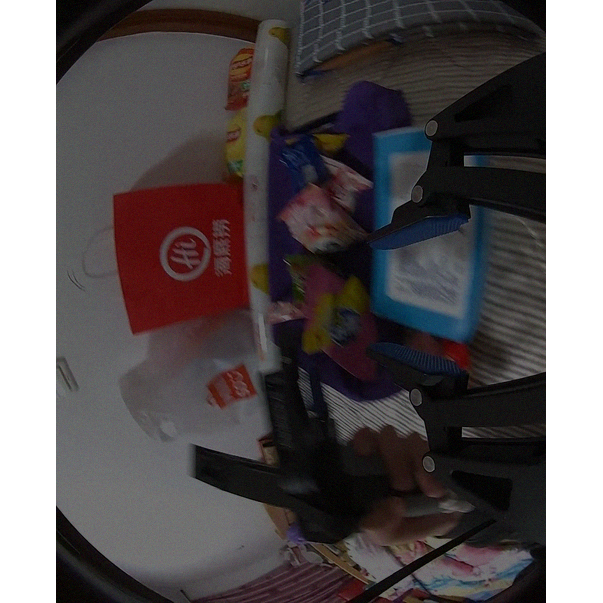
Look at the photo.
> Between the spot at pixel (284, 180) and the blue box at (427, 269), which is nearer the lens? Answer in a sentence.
The blue box at (427, 269) is closer.
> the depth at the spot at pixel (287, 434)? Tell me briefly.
Roughly 4.6 inches.
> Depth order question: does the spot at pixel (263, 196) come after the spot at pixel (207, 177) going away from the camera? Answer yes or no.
no
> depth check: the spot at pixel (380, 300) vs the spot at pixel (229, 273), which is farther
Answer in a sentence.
I'd go with the spot at pixel (229, 273).
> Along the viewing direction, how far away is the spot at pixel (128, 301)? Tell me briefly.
About 10.9 inches.
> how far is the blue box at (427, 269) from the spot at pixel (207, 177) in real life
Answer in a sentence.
I'd say 17.9 inches.
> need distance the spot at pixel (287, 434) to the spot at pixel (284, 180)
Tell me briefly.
Best guess: 12.6 inches.
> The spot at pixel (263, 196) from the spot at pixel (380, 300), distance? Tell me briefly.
9.6 inches
